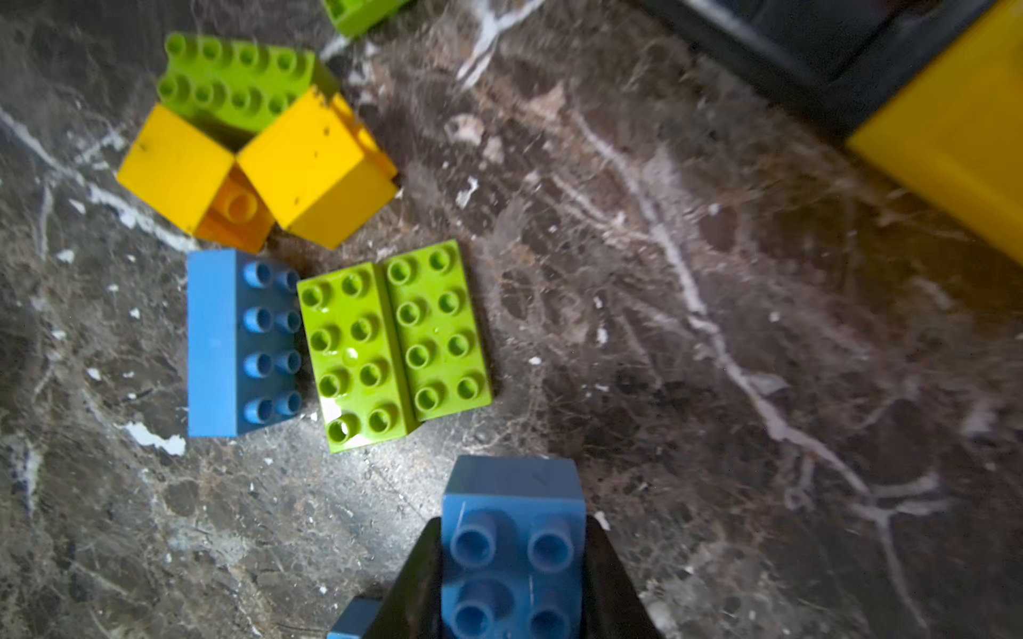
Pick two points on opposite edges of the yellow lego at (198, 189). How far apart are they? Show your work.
Real size ≈ 3.2 cm
Opposite edges: (174, 224), (226, 151)
Size in pixels = √((226 − 174)² + (224 − 151)²) = 90 px
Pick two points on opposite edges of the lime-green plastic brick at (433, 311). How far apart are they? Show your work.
Real size ≈ 6.3 cm
Opposite edges: (420, 250), (455, 412)
Size in pixels = √((455 − 420)² + (412 − 250)²) = 166 px
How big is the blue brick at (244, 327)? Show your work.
Real size ≈ 6.2 cm
Opposite edges: (244, 253), (245, 432)
Size in pixels = √((245 − 244)² + (432 − 253)²) = 179 px
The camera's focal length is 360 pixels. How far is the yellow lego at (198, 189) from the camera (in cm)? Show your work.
Distance from the camera = focal length × real size ÷ size in pixels = 360 × 3.2 ÷ 90 = 12.8 cm
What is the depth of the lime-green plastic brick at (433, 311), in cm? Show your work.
Distance from the camera = focal length × real size ÷ size in pixels = 360 × 6.3 ÷ 166 = 13.7 cm
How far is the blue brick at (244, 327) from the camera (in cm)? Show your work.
Distance from the camera = focal length × real size ÷ size in pixels = 360 × 6.2 ÷ 179 = 12.5 cm
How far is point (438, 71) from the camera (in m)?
0.155
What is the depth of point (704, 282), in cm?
14.4
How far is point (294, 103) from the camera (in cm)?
12.8
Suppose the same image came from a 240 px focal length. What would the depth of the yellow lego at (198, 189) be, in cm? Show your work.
Distance from the camera = focal length × real size ÷ size in pixels = 240 × 3.2 ÷ 90 = 8.5 cm
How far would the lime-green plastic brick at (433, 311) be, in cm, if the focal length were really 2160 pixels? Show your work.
Distance from the camera = focal length × real size ÷ size in pixels = 2160 × 6.3 ÷ 166 = 82.0 cm
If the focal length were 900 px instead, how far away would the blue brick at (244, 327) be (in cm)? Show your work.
Distance from the camera = focal length × real size ÷ size in pixels = 900 × 6.2 ÷ 179 = 31.2 cm
